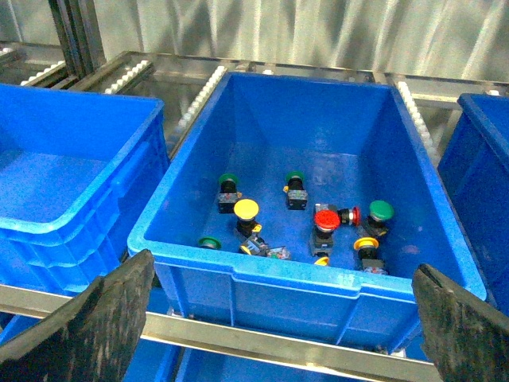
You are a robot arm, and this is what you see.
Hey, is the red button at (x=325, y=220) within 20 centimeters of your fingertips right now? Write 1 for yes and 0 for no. 0
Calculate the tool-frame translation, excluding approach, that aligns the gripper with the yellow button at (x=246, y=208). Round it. left by 2 centimeters, down by 22 centimeters
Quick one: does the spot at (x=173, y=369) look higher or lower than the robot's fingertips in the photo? lower
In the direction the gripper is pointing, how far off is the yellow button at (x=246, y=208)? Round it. approx. 38 centimeters
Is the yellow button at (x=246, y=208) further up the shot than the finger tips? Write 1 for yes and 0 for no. 1
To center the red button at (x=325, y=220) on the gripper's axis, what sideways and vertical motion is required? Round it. right by 11 centimeters, down by 23 centimeters
